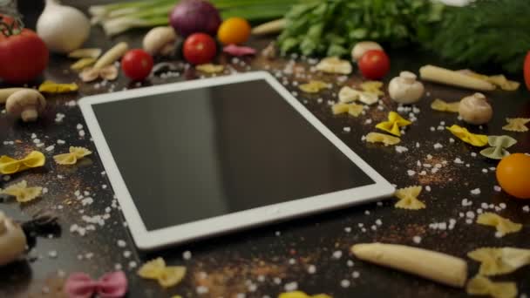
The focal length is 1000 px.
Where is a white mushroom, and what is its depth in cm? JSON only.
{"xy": [25, 104], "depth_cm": 82.8}
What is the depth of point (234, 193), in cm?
72.1
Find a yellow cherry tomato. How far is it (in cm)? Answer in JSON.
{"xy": [234, 30], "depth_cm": 98.4}
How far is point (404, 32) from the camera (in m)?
0.97
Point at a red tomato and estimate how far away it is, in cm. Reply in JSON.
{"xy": [527, 71], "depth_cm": 86.4}
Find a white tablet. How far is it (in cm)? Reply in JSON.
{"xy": [220, 159], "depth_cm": 76.4}
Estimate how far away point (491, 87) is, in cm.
88.9
